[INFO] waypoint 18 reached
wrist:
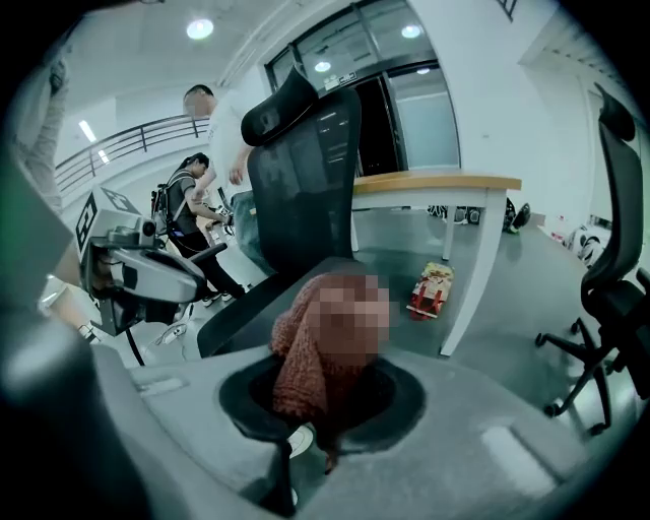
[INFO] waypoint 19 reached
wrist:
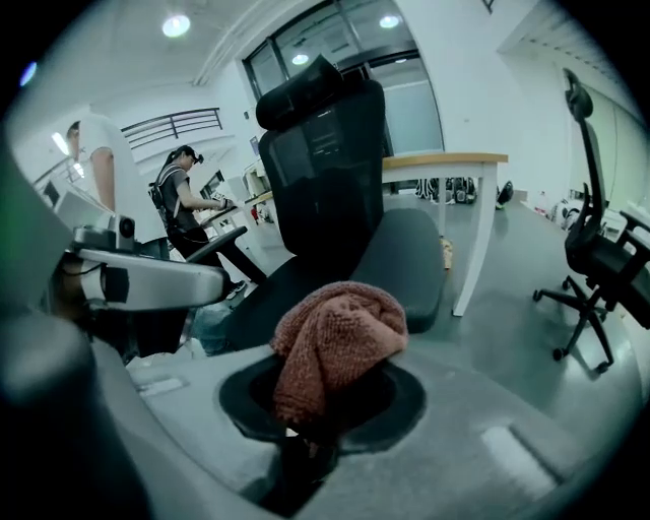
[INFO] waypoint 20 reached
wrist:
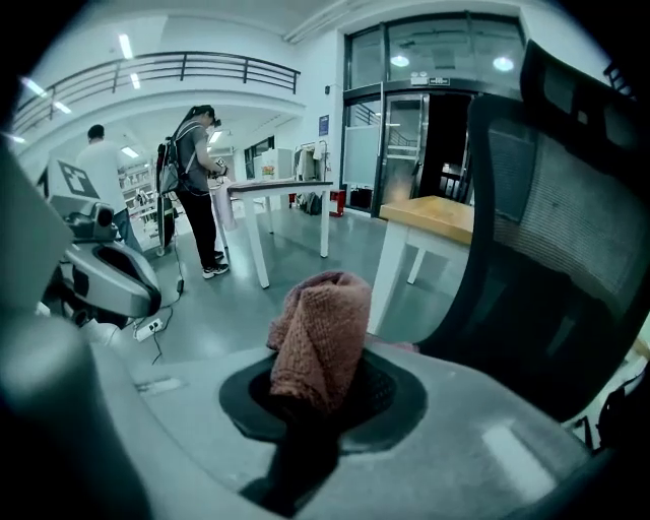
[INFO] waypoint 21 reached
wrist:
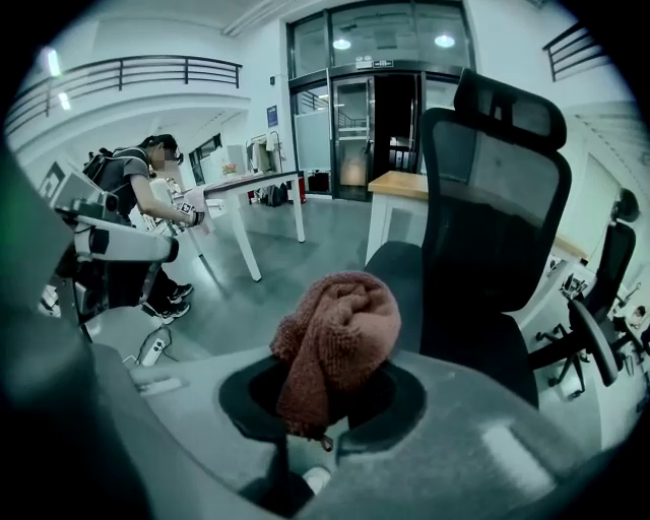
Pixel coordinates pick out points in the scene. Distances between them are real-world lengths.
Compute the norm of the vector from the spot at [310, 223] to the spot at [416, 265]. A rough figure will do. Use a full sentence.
The actual distance between the spot at [310, 223] and the spot at [416, 265] is close to 203 cm.
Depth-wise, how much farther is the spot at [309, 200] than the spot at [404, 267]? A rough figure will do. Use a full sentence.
The depth gap between the spot at [404, 267] and the farther spot at [309, 200] is 301 cm.
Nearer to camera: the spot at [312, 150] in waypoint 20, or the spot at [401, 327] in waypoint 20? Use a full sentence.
In the depth comparison of the spot at [312, 150] in waypoint 20 and the spot at [401, 327] in waypoint 20, the closer one is the spot at [401, 327] in waypoint 20.
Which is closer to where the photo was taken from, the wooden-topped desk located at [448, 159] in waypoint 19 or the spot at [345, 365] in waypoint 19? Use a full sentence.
Between the wooden-topped desk located at [448, 159] in waypoint 19 and the spot at [345, 365] in waypoint 19, the one that comes first in depth is the spot at [345, 365] in waypoint 19.
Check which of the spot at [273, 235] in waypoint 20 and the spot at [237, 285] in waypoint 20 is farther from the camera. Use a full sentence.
Between the spot at [273, 235] in waypoint 20 and the spot at [237, 285] in waypoint 20, the more distant from the lens is the spot at [273, 235] in waypoint 20.
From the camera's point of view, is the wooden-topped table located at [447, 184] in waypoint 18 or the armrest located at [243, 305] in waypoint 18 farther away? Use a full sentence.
From the camera's viewpoint, the farther of the armrest located at [243, 305] in waypoint 18 and the wooden-topped table located at [447, 184] in waypoint 18 is the armrest.
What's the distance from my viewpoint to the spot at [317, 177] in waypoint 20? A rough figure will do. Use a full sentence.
Along the camera's viewing axis, the spot at [317, 177] in waypoint 20 is 310 cm out.
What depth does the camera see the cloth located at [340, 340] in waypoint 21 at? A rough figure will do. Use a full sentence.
The cloth located at [340, 340] in waypoint 21 lies at roughly 7 cm from the camera.
